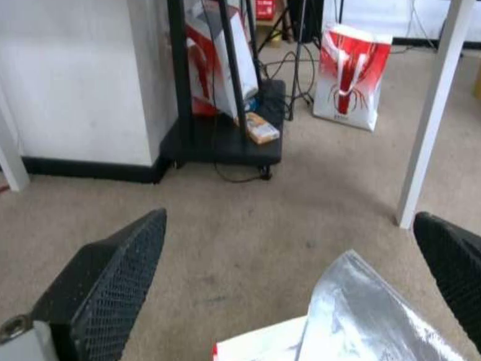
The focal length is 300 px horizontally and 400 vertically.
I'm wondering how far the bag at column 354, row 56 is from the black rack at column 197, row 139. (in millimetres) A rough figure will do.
716 mm
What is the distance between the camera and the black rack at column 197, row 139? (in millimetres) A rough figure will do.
1075 mm
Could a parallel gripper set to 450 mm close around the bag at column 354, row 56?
Yes
